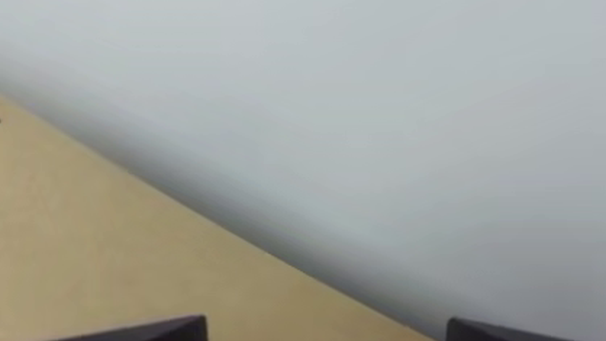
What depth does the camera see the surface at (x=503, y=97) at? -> 355mm
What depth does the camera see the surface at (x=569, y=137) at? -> 351mm
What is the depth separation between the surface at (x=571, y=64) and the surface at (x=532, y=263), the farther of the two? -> 72mm
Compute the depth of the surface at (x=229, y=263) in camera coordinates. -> 306mm
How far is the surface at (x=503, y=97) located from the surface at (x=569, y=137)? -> 62mm
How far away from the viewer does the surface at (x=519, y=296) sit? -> 419mm
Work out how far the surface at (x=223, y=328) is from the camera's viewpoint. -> 263mm
